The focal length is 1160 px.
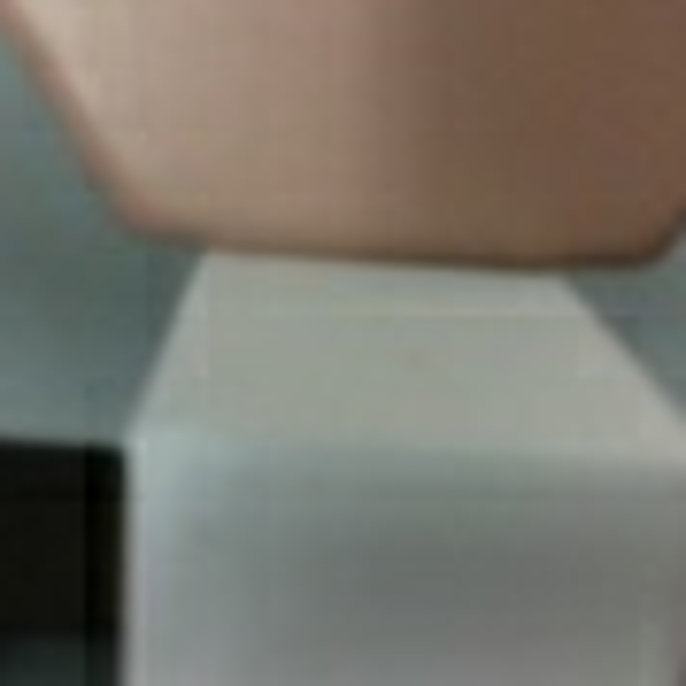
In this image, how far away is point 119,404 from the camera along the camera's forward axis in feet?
0.530

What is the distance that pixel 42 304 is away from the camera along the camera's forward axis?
0.512ft

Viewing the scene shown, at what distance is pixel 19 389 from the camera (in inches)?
6.35

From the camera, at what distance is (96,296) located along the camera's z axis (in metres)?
0.155

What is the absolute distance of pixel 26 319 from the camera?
0.516 feet

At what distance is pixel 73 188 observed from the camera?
150mm

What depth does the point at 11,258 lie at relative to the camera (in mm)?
154

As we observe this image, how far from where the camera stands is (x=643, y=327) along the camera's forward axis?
15.4cm
